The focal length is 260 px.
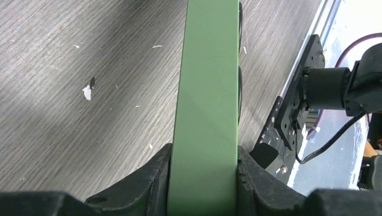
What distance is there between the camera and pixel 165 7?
209 millimetres

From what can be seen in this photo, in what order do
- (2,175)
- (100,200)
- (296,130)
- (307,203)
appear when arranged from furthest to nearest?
1. (296,130)
2. (2,175)
3. (100,200)
4. (307,203)

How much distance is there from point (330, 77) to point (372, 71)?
6.1cm

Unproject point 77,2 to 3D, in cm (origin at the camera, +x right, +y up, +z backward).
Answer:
(-6.7, 6.2, -16.1)

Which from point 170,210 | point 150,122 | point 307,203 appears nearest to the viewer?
point 307,203

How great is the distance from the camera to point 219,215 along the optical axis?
101mm

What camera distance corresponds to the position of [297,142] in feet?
1.287

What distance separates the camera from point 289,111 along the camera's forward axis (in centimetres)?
36.8

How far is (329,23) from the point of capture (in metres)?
0.509

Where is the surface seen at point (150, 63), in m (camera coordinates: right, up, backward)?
(-0.030, 0.033, -0.201)

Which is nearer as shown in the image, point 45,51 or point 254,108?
point 45,51

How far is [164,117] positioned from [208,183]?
11.3 cm

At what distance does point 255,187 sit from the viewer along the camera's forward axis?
8.2 cm

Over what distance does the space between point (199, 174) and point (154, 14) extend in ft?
0.456

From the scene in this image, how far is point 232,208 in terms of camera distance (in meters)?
0.101

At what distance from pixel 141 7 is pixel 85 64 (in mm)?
60

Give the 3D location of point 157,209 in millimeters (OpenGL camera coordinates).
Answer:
(-12, -37, -95)

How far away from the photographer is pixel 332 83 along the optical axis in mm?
357

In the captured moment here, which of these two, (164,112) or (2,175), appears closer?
(2,175)

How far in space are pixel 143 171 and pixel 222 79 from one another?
2.18 inches

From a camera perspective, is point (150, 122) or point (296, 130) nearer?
point (150, 122)

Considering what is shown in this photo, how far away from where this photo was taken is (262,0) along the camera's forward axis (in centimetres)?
31.6

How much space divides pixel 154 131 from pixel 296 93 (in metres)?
0.259
